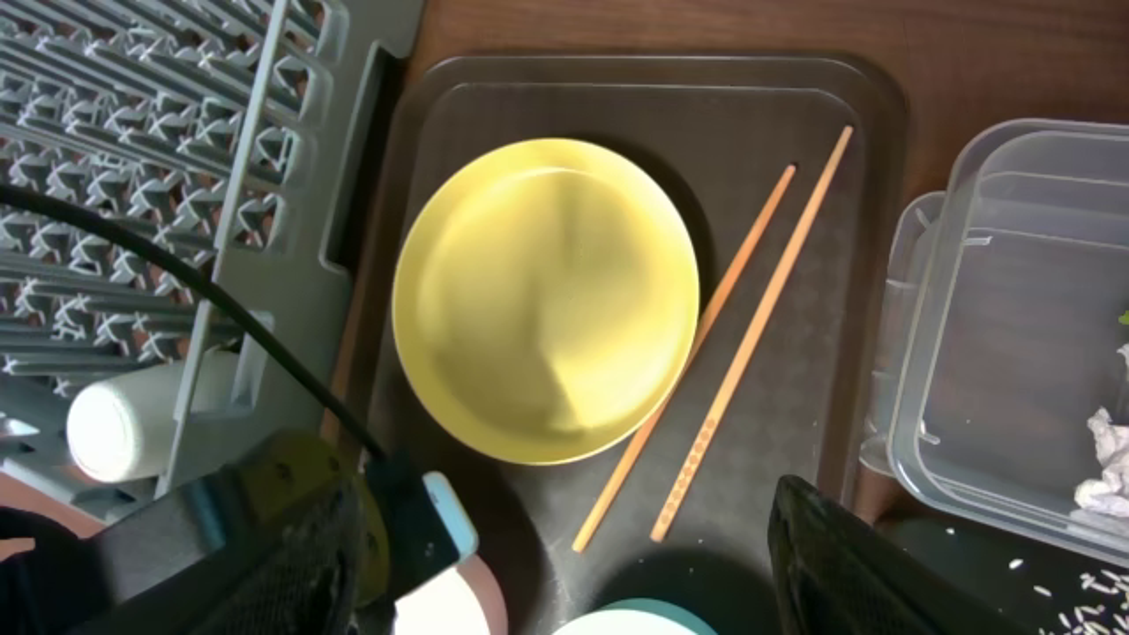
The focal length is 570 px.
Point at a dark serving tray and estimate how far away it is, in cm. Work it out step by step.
Pixel: (711, 120)
Edges: (369, 335), (871, 350)
Apparent size = √((871 - 369)² + (350 - 335)²) = 502 px
Physical size ≈ 29.8 cm
Distance from the camera = focal length · physical size / apparent size = 570 · 29.8 / 502 = 33.8 cm
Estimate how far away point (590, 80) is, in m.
0.347
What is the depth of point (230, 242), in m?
0.305
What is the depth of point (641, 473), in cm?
31.4
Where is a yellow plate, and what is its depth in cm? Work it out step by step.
Pixel: (547, 288)
Edges: (432, 414), (659, 187)
Apparent size = √((659 - 432)² + (414 - 187)²) = 321 px
Physical size ≈ 18.7 cm
Distance from the camera = focal length · physical size / apparent size = 570 · 18.7 / 321 = 33.2 cm
